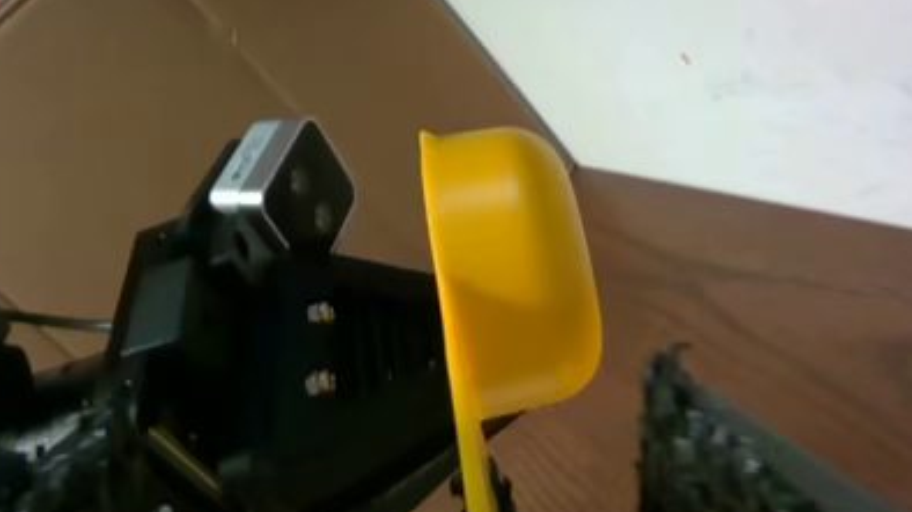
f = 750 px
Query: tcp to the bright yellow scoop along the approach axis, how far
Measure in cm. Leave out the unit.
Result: 4.8
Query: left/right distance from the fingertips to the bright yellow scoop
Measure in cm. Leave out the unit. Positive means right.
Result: +2.9
